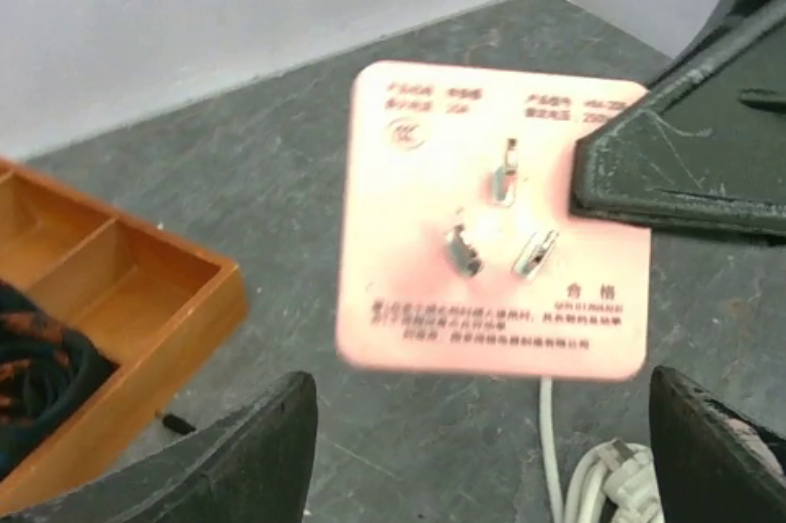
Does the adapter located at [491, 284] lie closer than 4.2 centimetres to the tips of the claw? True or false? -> True
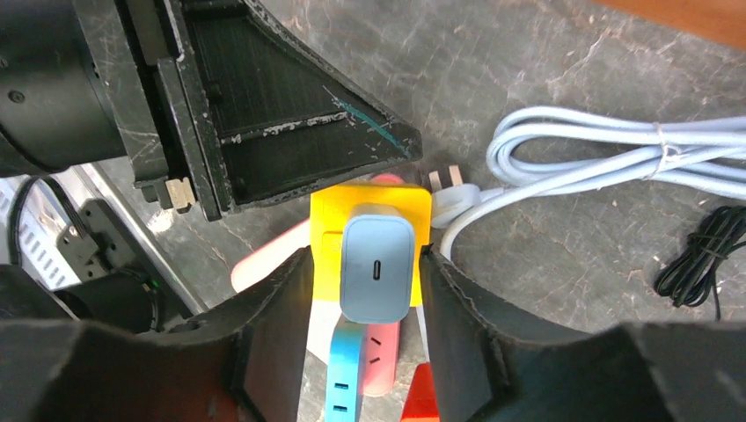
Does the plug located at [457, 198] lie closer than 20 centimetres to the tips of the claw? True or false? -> True
